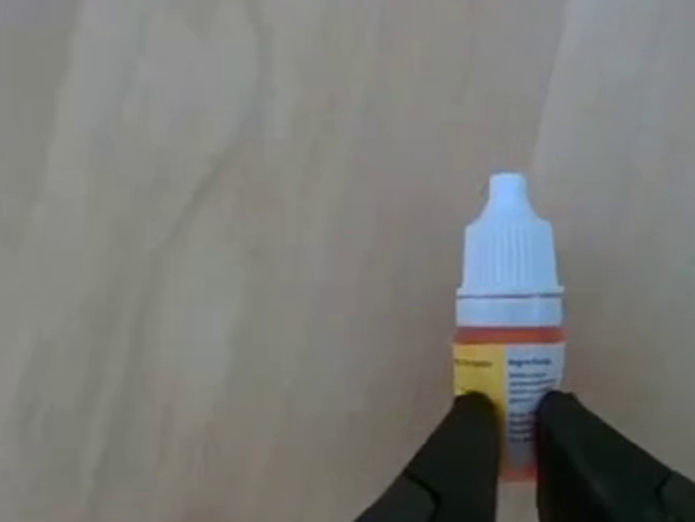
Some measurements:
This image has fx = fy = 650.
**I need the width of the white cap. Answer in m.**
0.014

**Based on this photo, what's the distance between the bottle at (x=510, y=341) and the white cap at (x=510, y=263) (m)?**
0.013

